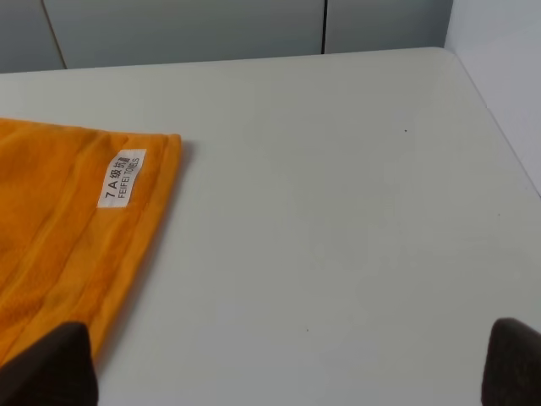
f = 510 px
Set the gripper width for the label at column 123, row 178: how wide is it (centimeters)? 2.8
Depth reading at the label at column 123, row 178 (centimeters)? 46.9
